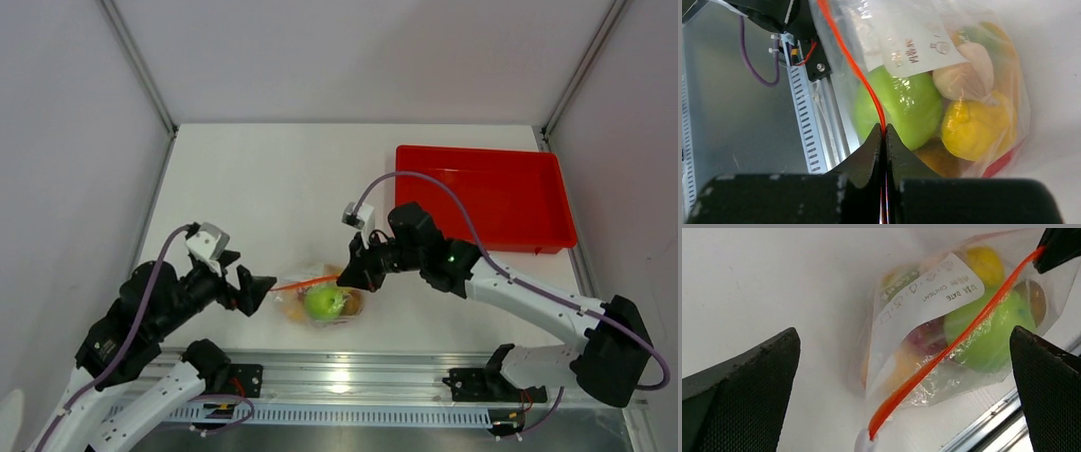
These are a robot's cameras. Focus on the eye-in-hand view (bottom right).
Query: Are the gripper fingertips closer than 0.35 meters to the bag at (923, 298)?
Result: yep
